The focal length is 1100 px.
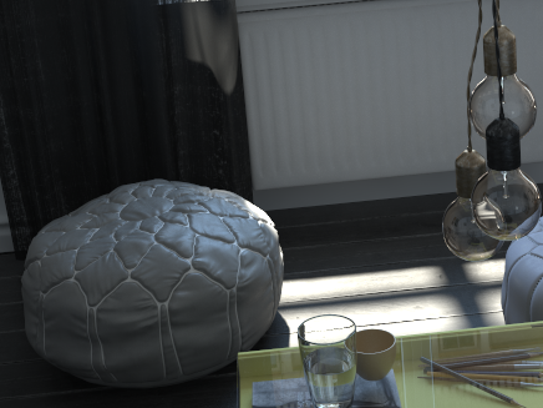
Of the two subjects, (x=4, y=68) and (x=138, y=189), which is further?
(x=4, y=68)

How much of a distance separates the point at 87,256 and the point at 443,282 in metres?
1.03

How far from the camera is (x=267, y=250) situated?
2822 mm

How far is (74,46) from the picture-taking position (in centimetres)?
325

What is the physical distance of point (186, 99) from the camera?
11.0 ft

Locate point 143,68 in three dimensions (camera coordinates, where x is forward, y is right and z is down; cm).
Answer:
(327, -38, -40)

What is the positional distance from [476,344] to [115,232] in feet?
27.0

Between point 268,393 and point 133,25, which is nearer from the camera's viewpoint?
point 133,25

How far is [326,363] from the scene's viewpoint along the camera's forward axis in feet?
5.94

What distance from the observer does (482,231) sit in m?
1.26

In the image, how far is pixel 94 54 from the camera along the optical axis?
3.26m

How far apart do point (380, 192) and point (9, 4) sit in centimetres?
138

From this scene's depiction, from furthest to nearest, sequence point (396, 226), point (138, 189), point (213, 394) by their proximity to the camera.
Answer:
point (396, 226) → point (138, 189) → point (213, 394)

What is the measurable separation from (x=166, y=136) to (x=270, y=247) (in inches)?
26.1

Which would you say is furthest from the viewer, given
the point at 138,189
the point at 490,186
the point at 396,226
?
the point at 396,226

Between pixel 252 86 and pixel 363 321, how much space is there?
2.95 ft

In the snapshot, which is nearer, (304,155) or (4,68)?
(4,68)

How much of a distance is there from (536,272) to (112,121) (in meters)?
1.46

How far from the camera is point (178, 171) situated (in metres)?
3.42

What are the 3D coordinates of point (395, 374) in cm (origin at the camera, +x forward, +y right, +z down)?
(1108, 122, 165)

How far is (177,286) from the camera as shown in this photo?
104 inches

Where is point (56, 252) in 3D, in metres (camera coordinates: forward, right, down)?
(2.79, -0.53, 0.12)

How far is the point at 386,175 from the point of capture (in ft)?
11.9
